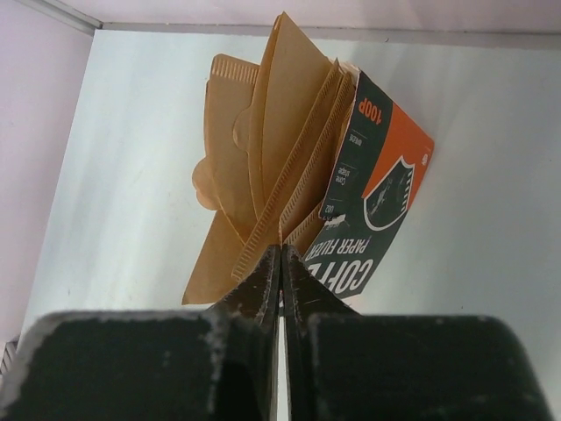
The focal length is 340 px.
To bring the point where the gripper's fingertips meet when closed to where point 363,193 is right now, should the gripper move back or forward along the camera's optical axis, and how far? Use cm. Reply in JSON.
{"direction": "forward", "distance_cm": 3.7}

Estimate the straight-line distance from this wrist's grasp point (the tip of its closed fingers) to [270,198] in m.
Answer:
0.024

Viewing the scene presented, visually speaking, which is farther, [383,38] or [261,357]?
[383,38]

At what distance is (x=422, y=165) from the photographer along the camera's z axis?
24.4 centimetres

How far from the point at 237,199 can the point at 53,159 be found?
0.754 m

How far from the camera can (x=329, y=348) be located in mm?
32

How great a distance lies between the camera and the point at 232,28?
411 millimetres

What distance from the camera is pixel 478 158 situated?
23.8 cm

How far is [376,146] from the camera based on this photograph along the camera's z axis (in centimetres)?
17.7

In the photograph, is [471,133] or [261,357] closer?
[261,357]

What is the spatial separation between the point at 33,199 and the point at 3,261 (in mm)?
150

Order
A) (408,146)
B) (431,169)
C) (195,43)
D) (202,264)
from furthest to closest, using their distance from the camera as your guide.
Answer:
1. (195,43)
2. (431,169)
3. (408,146)
4. (202,264)

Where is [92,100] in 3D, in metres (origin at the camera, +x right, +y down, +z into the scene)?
(-0.357, -0.209, 0.632)

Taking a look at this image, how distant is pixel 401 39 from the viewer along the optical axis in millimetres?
282

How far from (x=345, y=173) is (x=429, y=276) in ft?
0.433

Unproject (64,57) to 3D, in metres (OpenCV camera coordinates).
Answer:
(-0.441, -0.311, 0.679)

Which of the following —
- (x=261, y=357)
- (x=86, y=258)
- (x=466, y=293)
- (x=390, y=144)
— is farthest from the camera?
(x=86, y=258)

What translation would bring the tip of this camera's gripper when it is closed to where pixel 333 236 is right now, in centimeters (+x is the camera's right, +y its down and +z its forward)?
(2.7, -0.4, 3.1)

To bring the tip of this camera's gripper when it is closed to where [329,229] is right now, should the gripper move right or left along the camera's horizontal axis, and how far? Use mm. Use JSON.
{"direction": "right", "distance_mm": 23}

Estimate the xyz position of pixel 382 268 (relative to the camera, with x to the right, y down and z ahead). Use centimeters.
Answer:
(7.7, 4.4, 26.9)

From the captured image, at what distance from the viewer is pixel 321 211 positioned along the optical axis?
0.157 meters

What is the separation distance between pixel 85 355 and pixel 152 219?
1.527 ft

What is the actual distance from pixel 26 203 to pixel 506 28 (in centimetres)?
86.3

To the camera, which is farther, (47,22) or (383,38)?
(47,22)

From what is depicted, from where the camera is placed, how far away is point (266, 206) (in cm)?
15.1

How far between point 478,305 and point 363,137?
0.150 metres

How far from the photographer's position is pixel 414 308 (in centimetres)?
25.3
